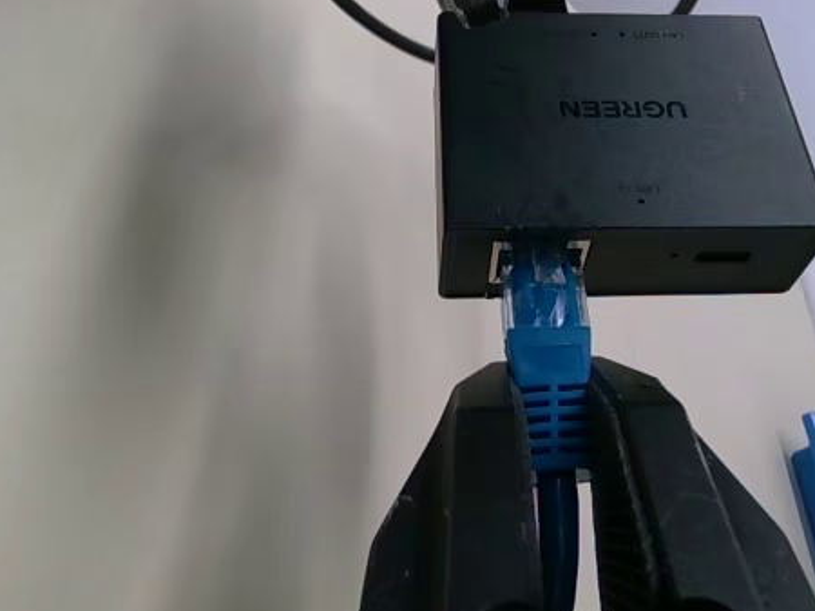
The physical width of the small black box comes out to 2.4 inches.
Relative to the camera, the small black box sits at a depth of 4.5 inches.
